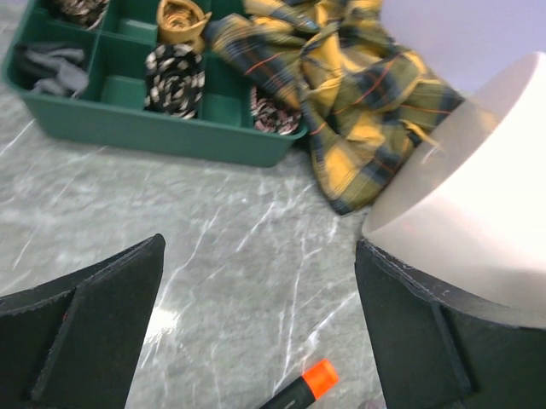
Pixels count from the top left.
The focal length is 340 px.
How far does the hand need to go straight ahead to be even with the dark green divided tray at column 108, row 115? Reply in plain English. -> The dark green divided tray: 19.7 centimeters.
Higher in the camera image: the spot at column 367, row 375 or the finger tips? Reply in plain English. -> The finger tips are higher in the camera image.
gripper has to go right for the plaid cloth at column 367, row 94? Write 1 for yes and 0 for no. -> 1
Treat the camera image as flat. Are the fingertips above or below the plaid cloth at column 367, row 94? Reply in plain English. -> In the camera image, the fingertips are below the plaid cloth at column 367, row 94.
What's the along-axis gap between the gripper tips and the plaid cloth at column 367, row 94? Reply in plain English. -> 28.8 centimeters more.
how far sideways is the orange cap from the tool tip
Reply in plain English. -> About 5.7 centimeters right, I think.
